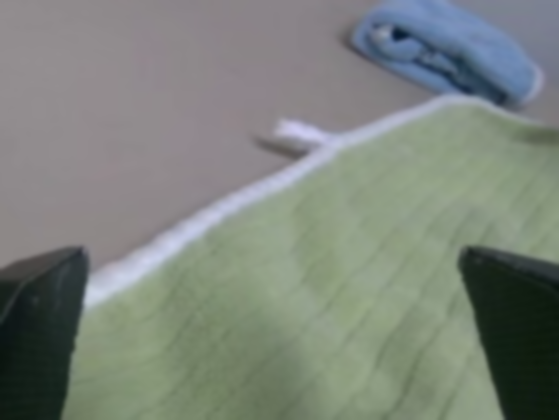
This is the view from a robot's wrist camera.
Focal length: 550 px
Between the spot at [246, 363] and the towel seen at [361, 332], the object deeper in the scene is the towel seen at [361, 332].
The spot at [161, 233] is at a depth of 193 millimetres.
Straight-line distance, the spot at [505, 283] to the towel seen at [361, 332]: 107 millimetres.
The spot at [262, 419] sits 149 millimetres from the camera.
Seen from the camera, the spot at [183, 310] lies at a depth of 168 millimetres.
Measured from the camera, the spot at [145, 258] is 176 millimetres away.
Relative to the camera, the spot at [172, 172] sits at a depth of 228 millimetres.
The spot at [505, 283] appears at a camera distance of 93 millimetres.
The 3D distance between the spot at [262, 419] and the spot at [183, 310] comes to 41 millimetres.
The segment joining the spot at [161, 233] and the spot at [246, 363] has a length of 58 millimetres.
